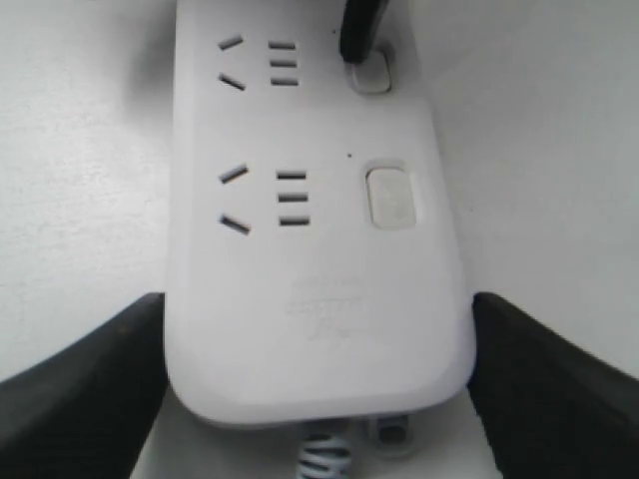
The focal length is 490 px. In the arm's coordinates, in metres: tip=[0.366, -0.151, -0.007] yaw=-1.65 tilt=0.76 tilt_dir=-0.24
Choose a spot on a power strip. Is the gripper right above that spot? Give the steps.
Power strip: pixel (318, 299)
Going straight down, the gripper lands at: (324, 348)
Gap right in the image: about -0.003 m
Gap up in the image: about 0.010 m
Image right, in the arm's axes = (cos(yaw), sin(yaw)) = (cos(-1.65), sin(-1.65)) = (-0.079, -0.997)
Image up, in the arm's axes = (-sin(yaw), cos(yaw)) = (0.997, -0.079)
Move = gap right * image right + gap up * image up = -0.003 * (-0.079, -0.997) + 0.010 * (0.997, -0.079) = (0.010, 0.002) m
New position = tip + move = (0.366, -0.151) + (0.010, 0.002) = (0.376, -0.149) m
Distance to move = sqrt(0.010^2 + 0.002^2) = 0.010 m
Lined up (within 0.02 m)? 0.010 < 0.02, so yes
